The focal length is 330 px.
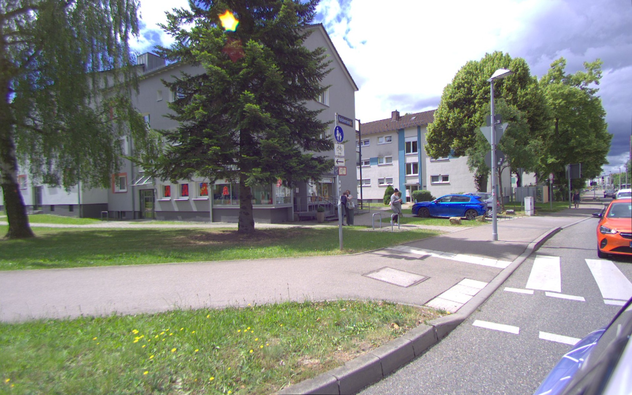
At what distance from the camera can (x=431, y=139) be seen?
32.4 m

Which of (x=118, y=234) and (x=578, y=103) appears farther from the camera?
(x=578, y=103)

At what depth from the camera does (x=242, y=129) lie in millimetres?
11300

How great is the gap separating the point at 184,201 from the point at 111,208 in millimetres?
8801

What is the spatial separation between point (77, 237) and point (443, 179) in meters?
35.1

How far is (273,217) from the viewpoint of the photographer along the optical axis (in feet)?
57.0

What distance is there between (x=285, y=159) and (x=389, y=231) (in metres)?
4.73

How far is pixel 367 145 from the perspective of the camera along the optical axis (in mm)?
44350

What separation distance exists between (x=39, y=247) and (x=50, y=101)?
16.6 ft

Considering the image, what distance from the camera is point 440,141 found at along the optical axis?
105 ft

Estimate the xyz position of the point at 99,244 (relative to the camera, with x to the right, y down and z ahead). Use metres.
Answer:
(-6.95, 1.59, 10.72)

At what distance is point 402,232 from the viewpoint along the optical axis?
11527mm

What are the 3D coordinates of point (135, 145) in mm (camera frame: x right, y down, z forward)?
(-8374, -2219, 15512)

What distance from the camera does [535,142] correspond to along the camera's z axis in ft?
77.2

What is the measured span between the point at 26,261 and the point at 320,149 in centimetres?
924

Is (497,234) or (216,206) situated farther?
(216,206)

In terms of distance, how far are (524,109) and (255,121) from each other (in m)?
26.0

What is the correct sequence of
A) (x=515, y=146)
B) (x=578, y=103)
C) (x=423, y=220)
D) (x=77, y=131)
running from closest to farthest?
(x=77, y=131) < (x=423, y=220) < (x=515, y=146) < (x=578, y=103)

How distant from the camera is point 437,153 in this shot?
32.3 m

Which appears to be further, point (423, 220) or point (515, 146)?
point (515, 146)

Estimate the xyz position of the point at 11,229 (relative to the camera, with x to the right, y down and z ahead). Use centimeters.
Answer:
(-1203, 138, 1307)

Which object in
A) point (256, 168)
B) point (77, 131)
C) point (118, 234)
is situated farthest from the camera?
point (118, 234)

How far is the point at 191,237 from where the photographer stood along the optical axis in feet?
38.7
